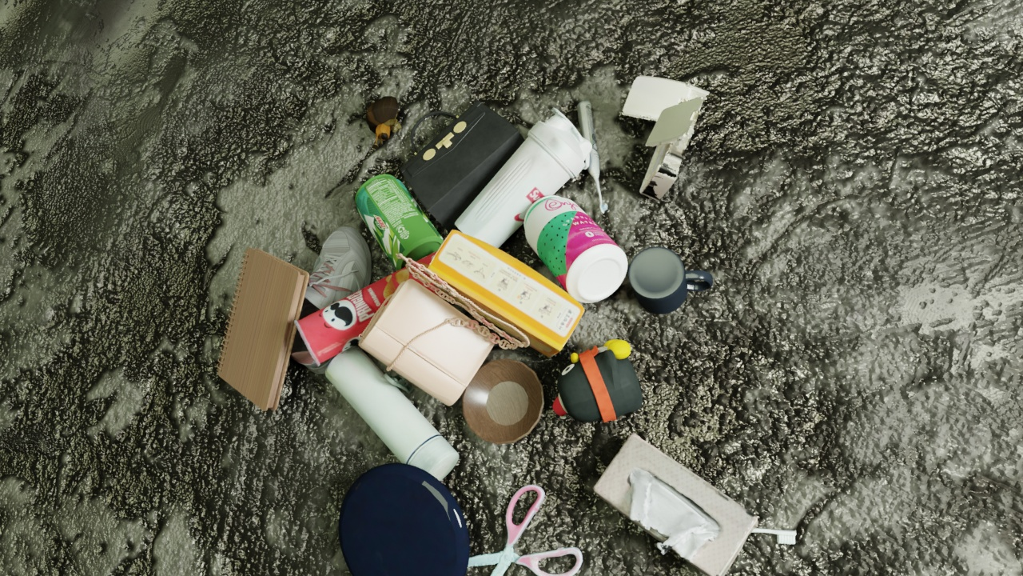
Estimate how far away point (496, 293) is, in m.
0.93
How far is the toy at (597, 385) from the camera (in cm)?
95.0
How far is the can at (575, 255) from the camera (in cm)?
99.2
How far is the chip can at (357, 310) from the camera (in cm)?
105.2
